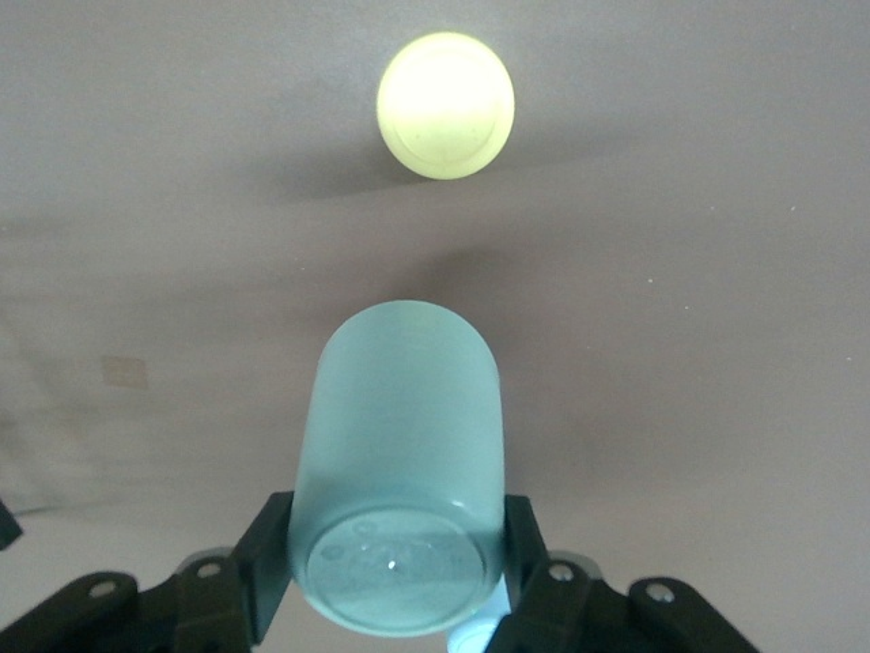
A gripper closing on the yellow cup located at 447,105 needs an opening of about 5.7 centimetres.
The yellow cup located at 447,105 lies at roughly 21.0 centimetres from the camera.
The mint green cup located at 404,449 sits 13.2 centimetres from the camera.
